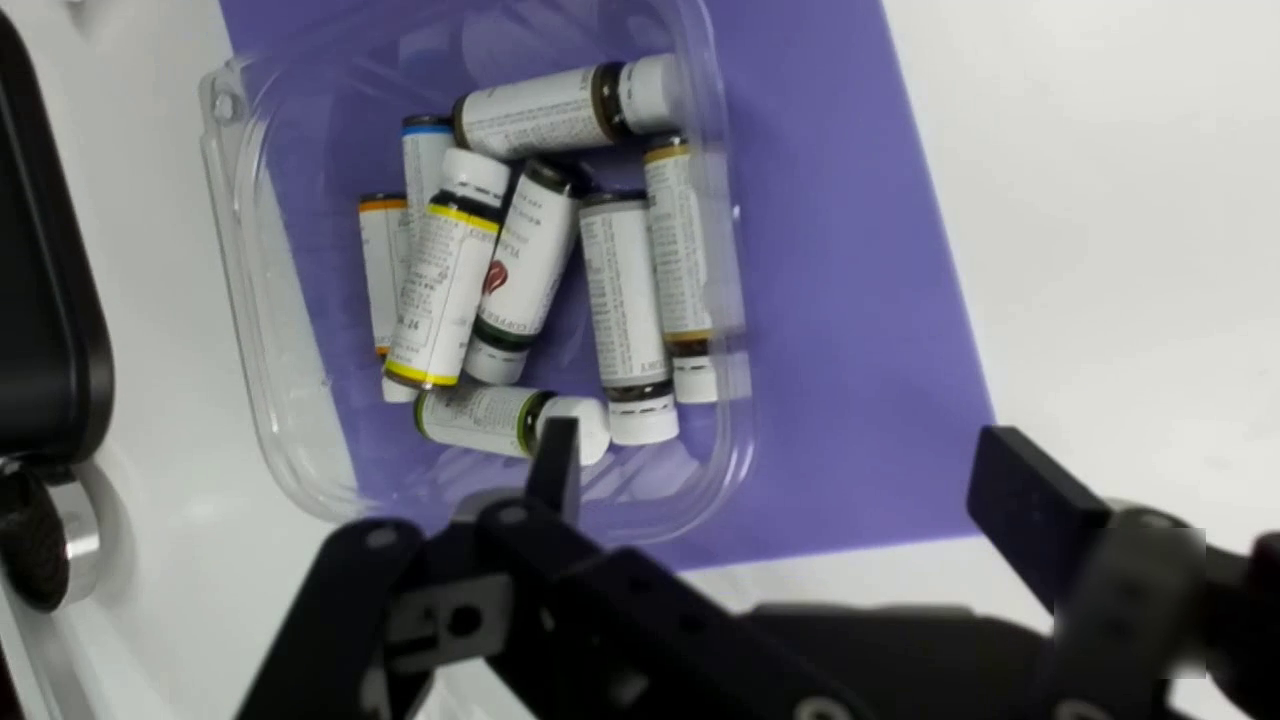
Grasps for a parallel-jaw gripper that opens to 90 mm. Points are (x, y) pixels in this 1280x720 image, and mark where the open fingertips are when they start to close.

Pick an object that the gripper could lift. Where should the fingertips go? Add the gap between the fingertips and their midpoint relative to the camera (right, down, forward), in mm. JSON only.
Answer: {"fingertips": [[223, 271], [287, 281]], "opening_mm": 45, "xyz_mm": [-177, -40, 335]}

